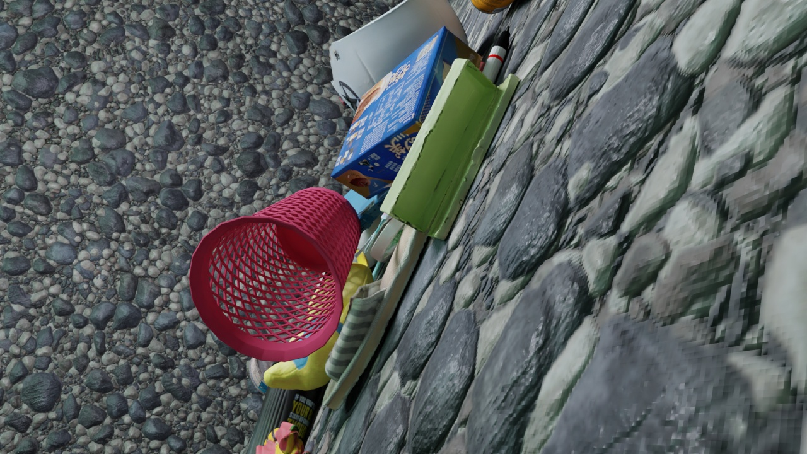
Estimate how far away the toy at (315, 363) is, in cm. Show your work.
Edges: (366, 261), (266, 386)
Actual size ≈ 23.5 cm
Size in the image = √((366 − 266)² + (386 − 261)²) = 160 px
Focal length ≈ 580 px
Depth = focal length × actual size / size in the image = 580 × 23.5 / 160 = 85.2 cm
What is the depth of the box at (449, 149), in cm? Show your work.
Edges: (510, 74), (429, 237)
Actual size ≈ 19.6 cm
Size in the image = √((510 − 429)² + (237 − 74)²) = 182 px
Depth = focal length × actual size / size in the image = 580 × 19.6 / 182 = 62.5 cm
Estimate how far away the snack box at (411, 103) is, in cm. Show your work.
Edges: (455, 36), (344, 185)
Actual size ≈ 24.6 cm
Size in the image = √((455 − 344)² + (185 − 36)²) = 186 px
Depth = focal length × actual size / size in the image = 580 × 24.6 / 186 = 76.7 cm
